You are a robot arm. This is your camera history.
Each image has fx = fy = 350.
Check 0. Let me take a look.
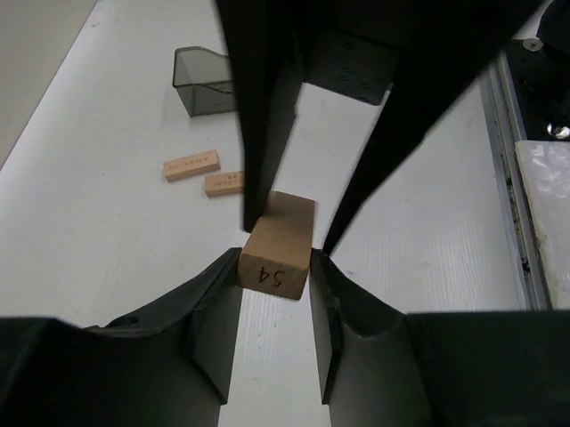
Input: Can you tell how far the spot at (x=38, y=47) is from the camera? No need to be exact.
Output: 56cm.
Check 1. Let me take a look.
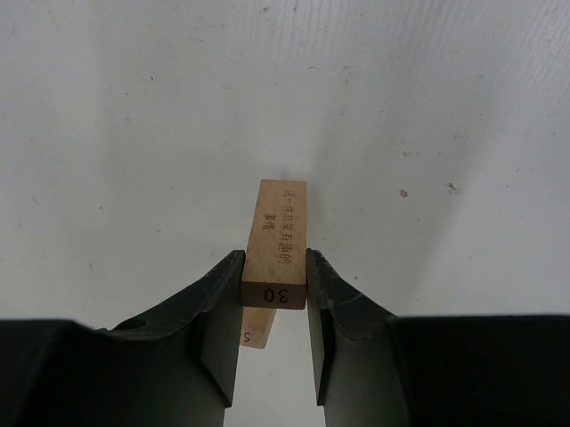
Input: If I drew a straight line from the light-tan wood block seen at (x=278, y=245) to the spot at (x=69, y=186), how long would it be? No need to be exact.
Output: About 19cm.
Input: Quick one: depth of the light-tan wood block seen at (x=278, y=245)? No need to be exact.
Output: I'd estimate 15cm.
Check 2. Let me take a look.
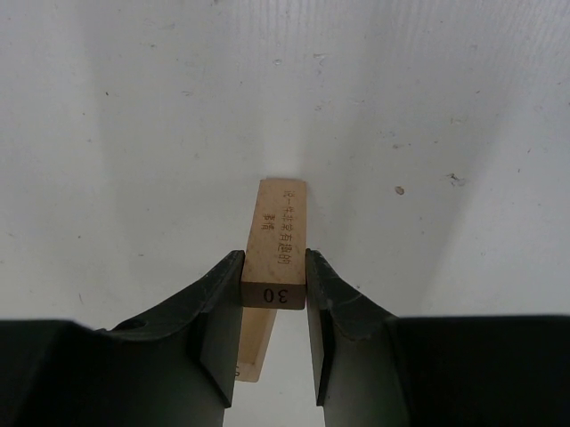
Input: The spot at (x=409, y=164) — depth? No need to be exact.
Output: I'd say 18cm.
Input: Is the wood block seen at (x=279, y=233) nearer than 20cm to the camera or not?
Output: Yep.
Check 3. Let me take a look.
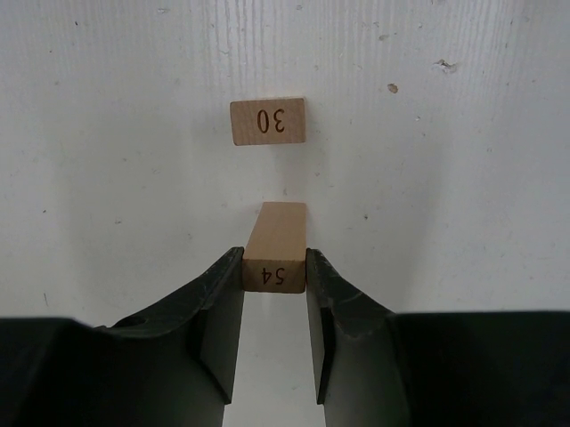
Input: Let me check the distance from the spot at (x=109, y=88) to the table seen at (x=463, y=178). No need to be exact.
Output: 20cm or so.
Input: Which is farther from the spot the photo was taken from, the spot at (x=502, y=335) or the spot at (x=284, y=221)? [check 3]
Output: The spot at (x=284, y=221) sits farther back.
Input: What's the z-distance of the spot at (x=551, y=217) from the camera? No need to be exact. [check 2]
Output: The spot at (x=551, y=217) sits about 18cm away.
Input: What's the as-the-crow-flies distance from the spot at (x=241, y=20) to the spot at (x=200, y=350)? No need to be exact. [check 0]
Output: Around 9cm, point to point.
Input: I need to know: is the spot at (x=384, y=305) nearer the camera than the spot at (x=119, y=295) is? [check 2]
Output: Yep.
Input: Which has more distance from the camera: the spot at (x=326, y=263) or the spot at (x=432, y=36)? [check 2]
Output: The spot at (x=432, y=36) is further away.
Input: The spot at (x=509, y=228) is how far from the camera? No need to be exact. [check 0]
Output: Approximately 41cm.
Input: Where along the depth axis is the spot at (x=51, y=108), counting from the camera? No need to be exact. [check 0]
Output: It's roughly 55cm from the lens.
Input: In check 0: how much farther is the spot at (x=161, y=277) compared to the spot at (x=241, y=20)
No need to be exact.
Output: Approximately 31cm.
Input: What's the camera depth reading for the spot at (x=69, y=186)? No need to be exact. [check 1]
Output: Estimated at 25cm.
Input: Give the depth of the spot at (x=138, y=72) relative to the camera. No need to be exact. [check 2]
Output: Roughly 17cm.
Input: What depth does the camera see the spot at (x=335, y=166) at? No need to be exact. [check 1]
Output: The depth is 21cm.
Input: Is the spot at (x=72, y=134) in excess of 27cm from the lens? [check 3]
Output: Nope.
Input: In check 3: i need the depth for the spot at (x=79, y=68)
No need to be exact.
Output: Somewhere near 18cm.
